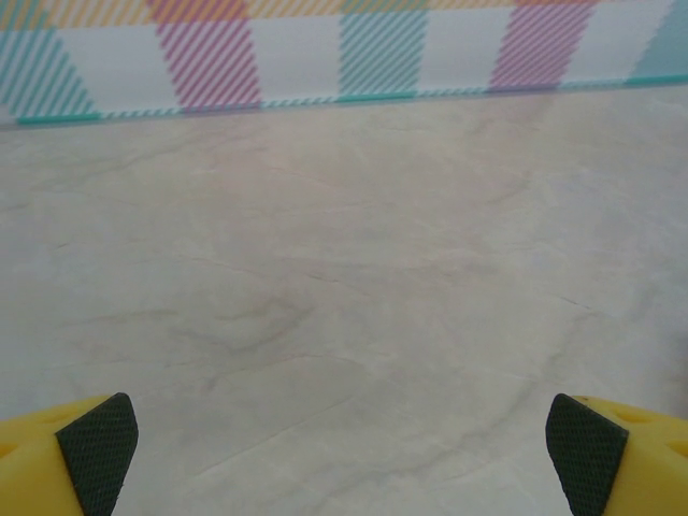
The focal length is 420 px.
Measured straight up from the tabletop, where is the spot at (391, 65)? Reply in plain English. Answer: The spot at (391, 65) is 2.4 cm above the tabletop.
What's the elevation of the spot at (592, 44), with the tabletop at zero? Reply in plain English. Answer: Measured up from the tabletop, the spot at (592, 44) is at 3.7 cm.
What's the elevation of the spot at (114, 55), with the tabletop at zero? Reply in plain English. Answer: The spot at (114, 55) is 5.2 cm above the tabletop.
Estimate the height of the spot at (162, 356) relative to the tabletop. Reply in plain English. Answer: Measured up from the tabletop, the spot at (162, 356) is at 0.0 cm.
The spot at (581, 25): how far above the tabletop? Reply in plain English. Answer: Relative to the tabletop, the height of the spot at (581, 25) is 5.8 cm.
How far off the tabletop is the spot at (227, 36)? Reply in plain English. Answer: Relative to the tabletop, the height of the spot at (227, 36) is 6.4 cm.
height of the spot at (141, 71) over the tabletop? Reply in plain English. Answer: The spot at (141, 71) is 3.4 cm above the tabletop.
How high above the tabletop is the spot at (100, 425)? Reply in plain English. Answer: The spot at (100, 425) is 17.7 cm above the tabletop.
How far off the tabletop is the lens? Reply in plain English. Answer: The lens's height over the tabletop is 26.6 cm.
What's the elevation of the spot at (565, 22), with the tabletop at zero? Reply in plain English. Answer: Relative to the tabletop, the height of the spot at (565, 22) is 6.1 cm.
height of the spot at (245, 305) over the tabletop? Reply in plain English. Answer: Relative to the tabletop, the height of the spot at (245, 305) is 0.0 cm.
